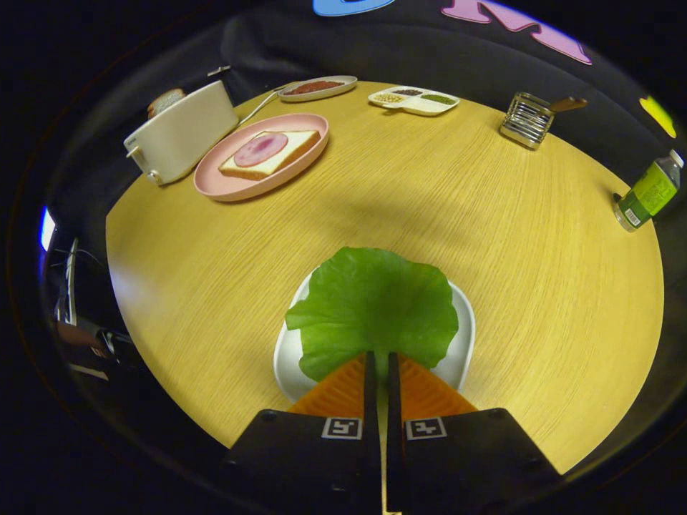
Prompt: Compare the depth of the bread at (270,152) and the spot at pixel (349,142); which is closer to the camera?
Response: bread at (270,152)

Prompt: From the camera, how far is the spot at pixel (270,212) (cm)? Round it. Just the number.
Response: 25

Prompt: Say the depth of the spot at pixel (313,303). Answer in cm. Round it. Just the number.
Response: 16

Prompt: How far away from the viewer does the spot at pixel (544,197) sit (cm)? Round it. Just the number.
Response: 20

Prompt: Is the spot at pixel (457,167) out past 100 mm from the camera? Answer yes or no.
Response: Yes.

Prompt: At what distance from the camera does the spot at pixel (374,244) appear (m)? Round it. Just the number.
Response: 0.21

